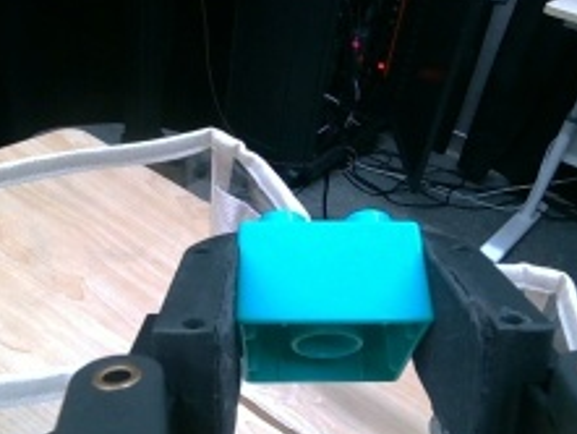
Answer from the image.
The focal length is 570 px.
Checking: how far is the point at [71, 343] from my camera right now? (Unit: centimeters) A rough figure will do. about 41 cm
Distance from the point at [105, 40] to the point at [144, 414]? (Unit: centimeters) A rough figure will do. about 171 cm
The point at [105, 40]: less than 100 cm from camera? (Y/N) N
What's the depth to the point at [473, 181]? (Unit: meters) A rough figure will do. about 2.10 m
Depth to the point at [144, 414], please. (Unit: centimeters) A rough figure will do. about 6 cm
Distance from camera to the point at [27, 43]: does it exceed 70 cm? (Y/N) Y
